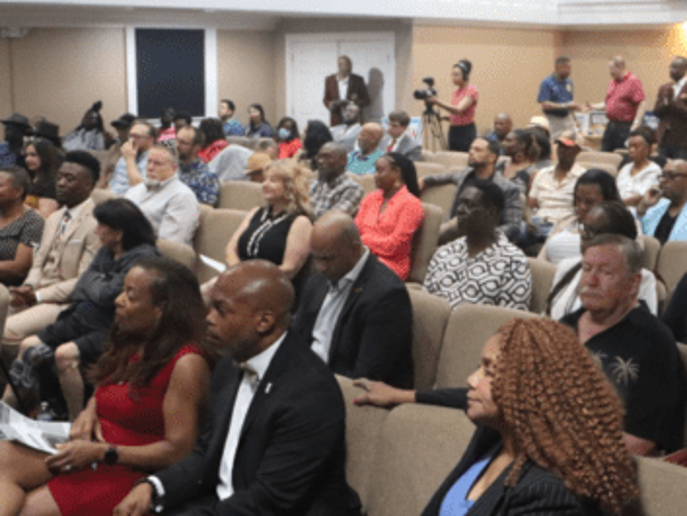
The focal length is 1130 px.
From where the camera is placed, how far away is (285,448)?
296 centimetres

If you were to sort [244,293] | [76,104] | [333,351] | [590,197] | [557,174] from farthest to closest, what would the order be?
[76,104], [557,174], [590,197], [333,351], [244,293]

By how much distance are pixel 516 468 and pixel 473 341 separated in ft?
5.26

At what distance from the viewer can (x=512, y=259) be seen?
491cm

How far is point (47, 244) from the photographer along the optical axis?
5.91 meters

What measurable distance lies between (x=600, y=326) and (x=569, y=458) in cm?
128

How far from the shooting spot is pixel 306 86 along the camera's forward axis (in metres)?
16.9

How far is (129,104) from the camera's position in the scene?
1508 cm

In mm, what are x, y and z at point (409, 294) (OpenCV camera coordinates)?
(251, 140, 4262)

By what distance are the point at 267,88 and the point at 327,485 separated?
47.6 ft

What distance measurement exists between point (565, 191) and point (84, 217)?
10.1ft

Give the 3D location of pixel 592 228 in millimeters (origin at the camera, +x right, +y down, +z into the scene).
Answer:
(1004, -118, 4508)

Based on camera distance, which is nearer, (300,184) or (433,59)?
(300,184)

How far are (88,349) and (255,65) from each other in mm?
12473

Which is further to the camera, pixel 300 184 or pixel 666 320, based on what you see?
pixel 300 184

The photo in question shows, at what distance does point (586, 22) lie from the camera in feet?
56.3

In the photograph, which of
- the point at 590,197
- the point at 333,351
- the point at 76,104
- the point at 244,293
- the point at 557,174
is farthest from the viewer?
the point at 76,104

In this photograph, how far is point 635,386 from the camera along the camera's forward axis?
342 cm

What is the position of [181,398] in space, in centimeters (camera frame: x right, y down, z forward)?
(-49, 43, 347)

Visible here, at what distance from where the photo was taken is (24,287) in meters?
5.80

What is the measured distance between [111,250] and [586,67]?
548 inches

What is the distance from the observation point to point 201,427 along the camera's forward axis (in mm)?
3512

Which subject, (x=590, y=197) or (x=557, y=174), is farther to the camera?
(x=557, y=174)
